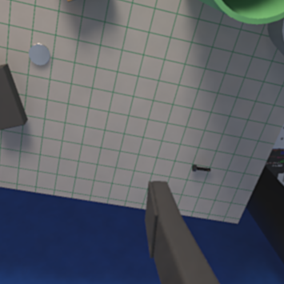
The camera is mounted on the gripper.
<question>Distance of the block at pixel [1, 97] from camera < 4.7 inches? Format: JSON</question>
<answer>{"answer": false}</answer>
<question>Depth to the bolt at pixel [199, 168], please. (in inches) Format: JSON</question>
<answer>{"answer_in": 13.3}</answer>
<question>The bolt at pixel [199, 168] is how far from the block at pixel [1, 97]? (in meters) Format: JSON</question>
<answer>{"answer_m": 0.207}</answer>
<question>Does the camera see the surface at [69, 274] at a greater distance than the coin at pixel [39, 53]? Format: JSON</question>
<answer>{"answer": true}</answer>
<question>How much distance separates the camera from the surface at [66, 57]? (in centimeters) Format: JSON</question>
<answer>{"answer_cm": 28.0}</answer>
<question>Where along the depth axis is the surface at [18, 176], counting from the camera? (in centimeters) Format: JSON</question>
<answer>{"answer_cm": 32.4}</answer>
